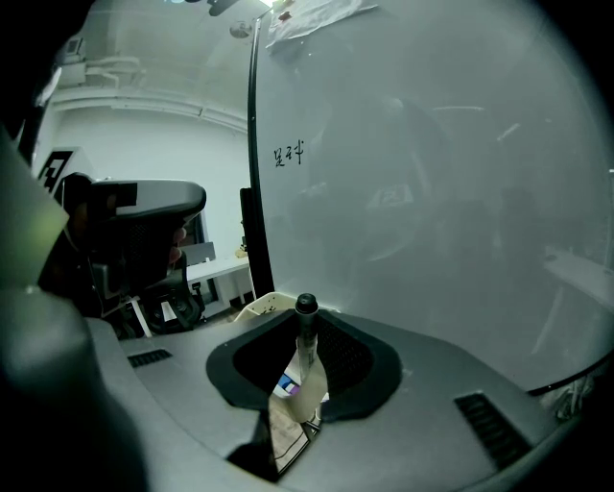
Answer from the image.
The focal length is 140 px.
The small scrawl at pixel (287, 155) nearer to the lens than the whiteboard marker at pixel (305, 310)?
no
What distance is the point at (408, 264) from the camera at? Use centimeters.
11.3 cm
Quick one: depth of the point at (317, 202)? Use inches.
6.1 in
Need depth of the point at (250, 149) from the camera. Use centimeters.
19.8 cm
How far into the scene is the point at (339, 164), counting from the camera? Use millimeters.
132 mm
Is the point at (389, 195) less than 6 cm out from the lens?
no
